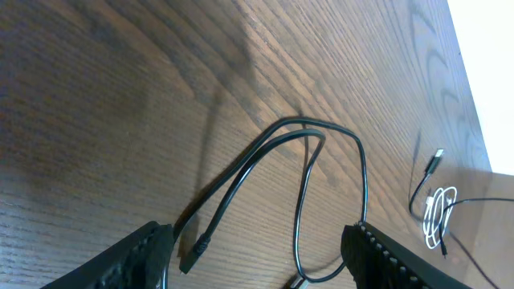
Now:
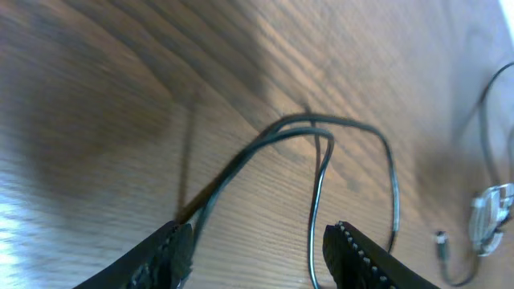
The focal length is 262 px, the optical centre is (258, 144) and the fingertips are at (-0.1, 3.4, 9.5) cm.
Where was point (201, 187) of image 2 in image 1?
[213, 176]
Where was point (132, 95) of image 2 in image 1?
[164, 93]
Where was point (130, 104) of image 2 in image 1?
[161, 101]
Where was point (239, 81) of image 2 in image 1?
[248, 85]
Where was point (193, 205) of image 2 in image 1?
[205, 192]
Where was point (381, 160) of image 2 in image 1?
[356, 160]
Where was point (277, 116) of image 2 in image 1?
[276, 117]
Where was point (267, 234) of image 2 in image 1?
[262, 220]
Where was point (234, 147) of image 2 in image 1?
[241, 142]
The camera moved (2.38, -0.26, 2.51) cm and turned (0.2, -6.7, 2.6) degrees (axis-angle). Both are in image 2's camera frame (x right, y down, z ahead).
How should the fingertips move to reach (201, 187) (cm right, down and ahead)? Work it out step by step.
Same point in image 1: (213, 176)
Lens distortion: small
Corrected for the turn = (213, 176) rotated by (-0.2, 6.7, -2.6) degrees = (246, 178)
Parallax in x = 246 - 201 = 45 px
Pixels from centre = 246 - 258 = -12 px
Depth = (focal length * move right - pixels from centre * move ahead) / parallax = (262 * 2.38 - (-12) * 2.51) / 45 = (623.56 - (-30.12)) / 45 = 653.68 / 45 = 14.5 cm
Right of the camera = (x - centre x) * depth / focal length = (201 - 258) * 14.5 / 262 = -3.2 cm
Down from the camera = (y - centre y) * depth / focal length = (187 - 144) * 14.5 / 262 = 2.4 cm
Offset = (right, down, depth) - fingertips = (-3.2, 2.4, 14.5) - (-0.1, 3.4, 9.5) = (-3.1, -1.0, 5.0) cm
If I closed now, would that point be between the fingertips? no
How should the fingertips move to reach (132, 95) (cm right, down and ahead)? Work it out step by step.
Same point in image 1: (164, 93)
Lens distortion: small
Corrected for the turn = (164, 93) rotated by (-0.2, 6.7, -2.6) degrees = (195, 99)
Parallax in x = 195 - 132 = 63 px
Pixels from centre = 195 - 258 = -63 px
Depth = (focal length * move right - pixels from centre * move ahead) / parallax = (262 * 2.38 - (-63) * 2.51) / 63 = (623.56 - (-158.13)) / 63 = 781.69 / 63 = 12.4 cm
Right of the camera = (x - centre x) * depth / focal length = (132 - 258) * 12.4 / 262 = -6.0 cm
Down from the camera = (y - centre y) * depth / focal length = (95 - 144) * 12.4 / 262 = -2.3 cm
Offset = (right, down, depth) - fingertips = (-6.0, -2.3, 12.4) - (-0.1, 3.4, 9.5) = (-5.9, -5.7, 2.9) cm
If I closed now, would that point be between the fingertips? no
